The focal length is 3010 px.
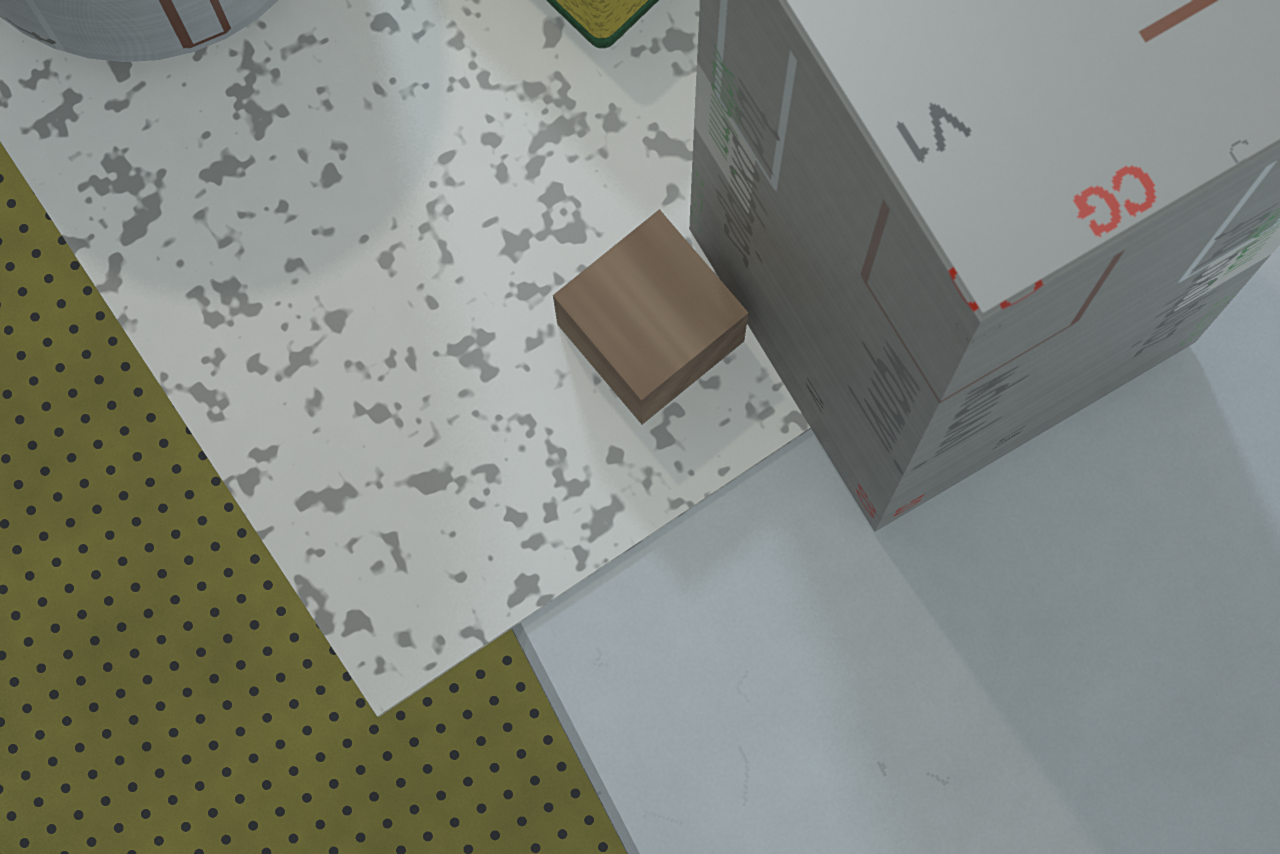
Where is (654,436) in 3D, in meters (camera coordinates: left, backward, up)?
(-0.003, -0.597, -0.002)

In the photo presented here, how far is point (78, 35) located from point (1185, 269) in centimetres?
23.3

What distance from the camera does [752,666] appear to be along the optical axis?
591mm

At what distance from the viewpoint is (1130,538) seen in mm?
595

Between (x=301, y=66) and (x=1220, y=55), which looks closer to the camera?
(x=1220, y=55)

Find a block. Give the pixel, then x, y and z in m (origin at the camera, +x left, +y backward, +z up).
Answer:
[650, 316], at (-0.002, -0.574, 0.021)

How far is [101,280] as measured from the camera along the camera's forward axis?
603mm

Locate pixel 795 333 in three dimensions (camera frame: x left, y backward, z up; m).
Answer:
(-0.028, -0.550, 0.017)

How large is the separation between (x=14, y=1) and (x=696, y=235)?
140 mm

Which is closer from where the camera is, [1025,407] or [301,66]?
[1025,407]

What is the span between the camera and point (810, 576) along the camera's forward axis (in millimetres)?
594

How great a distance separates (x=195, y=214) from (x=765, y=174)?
0.524 ft

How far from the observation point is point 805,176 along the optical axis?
0.458 metres

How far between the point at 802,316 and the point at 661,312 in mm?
49

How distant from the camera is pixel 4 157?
1.455 m

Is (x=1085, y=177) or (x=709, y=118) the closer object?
(x=1085, y=177)

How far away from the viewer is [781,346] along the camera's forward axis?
574 mm

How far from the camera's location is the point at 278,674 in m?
1.410
